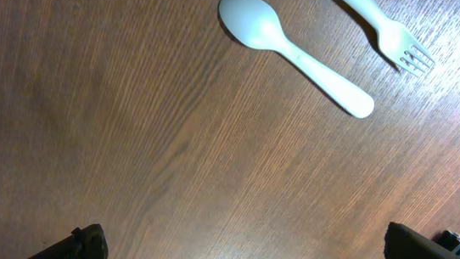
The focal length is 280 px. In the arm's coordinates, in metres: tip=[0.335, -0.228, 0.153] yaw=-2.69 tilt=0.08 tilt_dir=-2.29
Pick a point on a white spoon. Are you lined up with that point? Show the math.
White spoon: at (249, 17)
Spot straight below the gripper: (226, 107)
Error right in the image ≈ 0.019 m
Error up in the image ≈ 0.074 m
Image right, in the arm's axes = (cos(yaw), sin(yaw)) = (cos(-2.69), sin(-2.69)) = (-0.900, -0.436)
Image up, in the arm's axes = (-sin(yaw), cos(yaw)) = (0.436, -0.900)
Move = error right × image right + error up × image up = 0.019 × (-0.900, -0.436) + 0.074 × (0.436, -0.900) = (0.015, -0.075) m
Goal = tip + move = (0.335, -0.228) + (0.015, -0.075) = (0.350, -0.303) m
Distance to move = √(0.015² + (-0.075)²) = 0.076 m
Lined up (within 0.02 m)? 0.076 ≥ 0.02, so no
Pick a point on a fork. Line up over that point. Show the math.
Fork: at (400, 46)
Spot straight below the gripper: (226, 107)
Error right in the image ≈ 0.144 m
Error up in the image ≈ 0.052 m
Image right, in the arm's axes = (cos(yaw), sin(yaw)) = (cos(-2.69), sin(-2.69)) = (-0.900, -0.436)
Image up, in the arm's axes = (-sin(yaw), cos(yaw)) = (0.436, -0.900)
Move = error right × image right + error up × image up = 0.144 × (-0.900, -0.436) + 0.052 × (0.436, -0.900) = (-0.107, -0.110) m
Goal = tip + move = (0.335, -0.228) + (-0.107, -0.110) = (0.228, -0.338) m
Distance to move = √((-0.107)² + (-0.110)²) = 0.153 m
Lined up to begin with (within 0.02 m)? 0.153 ≥ 0.02, so no
